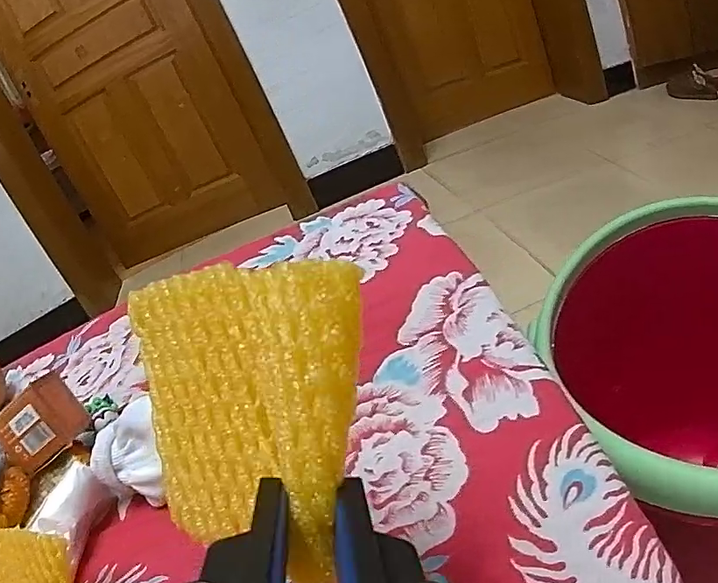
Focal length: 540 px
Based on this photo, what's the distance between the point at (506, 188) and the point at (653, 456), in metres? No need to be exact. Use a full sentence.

The estimated distance from the point at (653, 456) to the point at (506, 188) is 1.54m.

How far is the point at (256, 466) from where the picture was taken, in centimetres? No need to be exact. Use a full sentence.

The estimated depth of the point at (256, 466) from the camera is 13cm.

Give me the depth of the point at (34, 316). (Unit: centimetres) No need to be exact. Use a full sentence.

The estimated depth of the point at (34, 316) from the camera is 187cm.

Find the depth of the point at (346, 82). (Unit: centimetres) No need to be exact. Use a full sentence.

The distance from the camera to the point at (346, 82) is 180cm.

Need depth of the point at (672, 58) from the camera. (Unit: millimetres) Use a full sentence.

Relative to the camera, the point at (672, 58) sits at a depth of 1980mm.

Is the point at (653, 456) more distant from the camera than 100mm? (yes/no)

Yes.

